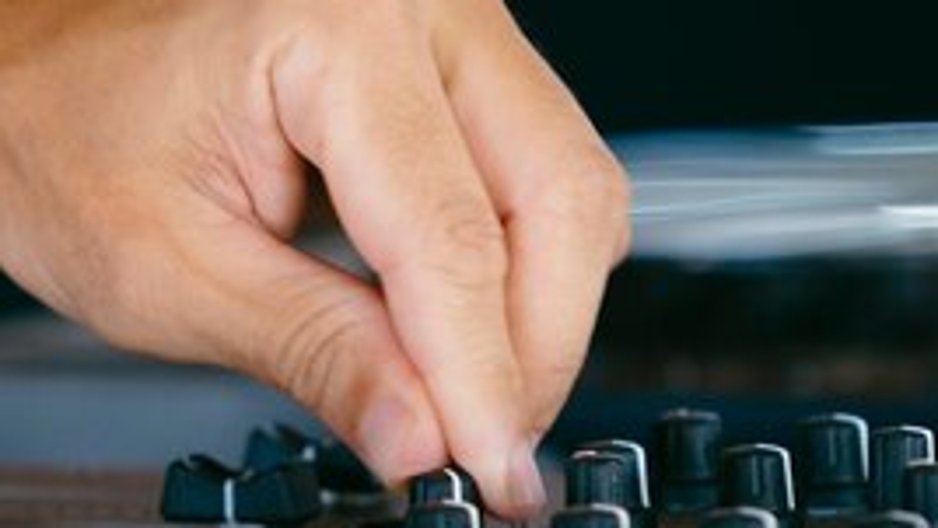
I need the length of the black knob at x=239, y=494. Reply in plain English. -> Probably 26 millimetres.
